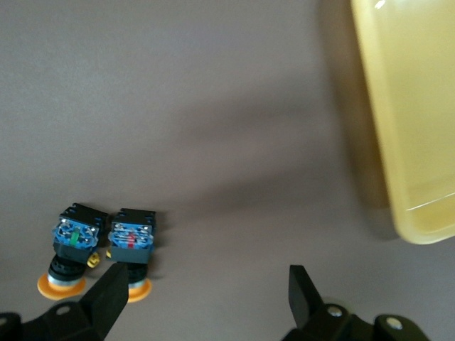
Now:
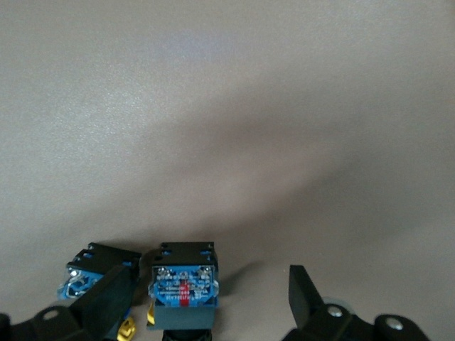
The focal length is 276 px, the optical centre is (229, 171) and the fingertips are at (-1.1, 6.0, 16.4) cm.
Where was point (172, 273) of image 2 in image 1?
[124, 228]
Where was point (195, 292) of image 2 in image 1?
[137, 240]
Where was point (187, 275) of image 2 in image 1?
[133, 230]
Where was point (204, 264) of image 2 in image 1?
[145, 224]
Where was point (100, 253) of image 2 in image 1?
[81, 210]
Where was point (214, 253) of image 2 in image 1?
[153, 219]
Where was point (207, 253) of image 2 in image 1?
[149, 218]
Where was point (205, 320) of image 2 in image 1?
[143, 258]
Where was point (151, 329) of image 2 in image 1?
[108, 260]
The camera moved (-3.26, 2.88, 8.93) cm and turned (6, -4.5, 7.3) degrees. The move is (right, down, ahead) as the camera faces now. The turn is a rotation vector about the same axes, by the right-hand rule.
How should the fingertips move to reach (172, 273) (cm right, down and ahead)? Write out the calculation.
In image 1: (124, 228)
Lens distortion: small
Corrected for the turn = (124, 228) rotated by (-6, 4.5, -7.3) degrees = (155, 269)
Shift in x = 155 − 172 = -17 px
Pixels from centre = 155 − 229 = -74 px
Depth = (focal length × move right − pixels from centre × move ahead) / shift = (276 × (-3.26) − (-74) × 8.93) / (-17) = (-899.76 − (-660.82)) / (-17) = -238.94 / (-17) = 14.1 cm
Right of the camera = (x − centre x) × depth / focal length = (172 − 229) × 14.1 / 276 = -2.9 cm
Down from the camera = (y − centre y) × depth / focal length = (273 − 171) × 14.1 / 276 = 5.2 cm
From the fingertips = (right, down, depth) − fingertips = (-2.9, 5.2, 14.1) − (-1.1, 6.0, 16.4) = (-1.8, -0.8, -2.3) cm
Between the fingers? yes
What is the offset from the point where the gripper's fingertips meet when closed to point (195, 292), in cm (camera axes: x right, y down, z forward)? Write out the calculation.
In image 1: (137, 240)
Lens distortion: small
Corrected for the turn = (137, 240) rotated by (-6, 4.5, -7.3) degrees = (169, 280)
Shift in x = 169 − 195 = -26 px
Pixels from centre = 169 − 229 = -60 px
Depth = (focal length × move right − pixels from centre × move ahead) / shift = (276 × (-3.26) − (-60) × 8.93) / (-26) = (-899.76 − (-535.8)) / (-26) = -363.96 / (-26) = 14.0 cm
Right of the camera = (x − centre x) × depth / focal length = (195 − 229) × 14.0 / 276 = -1.7 cm
Down from the camera = (y − centre y) × depth / focal length = (292 − 171) × 14.0 / 276 = 6.1 cm
From the fingertips = (right, down, depth) − fingertips = (-1.7, 6.1, 14.0) − (-1.1, 6.0, 16.4) = (-0.6, 0.1, -2.4) cm
Between the fingers? yes
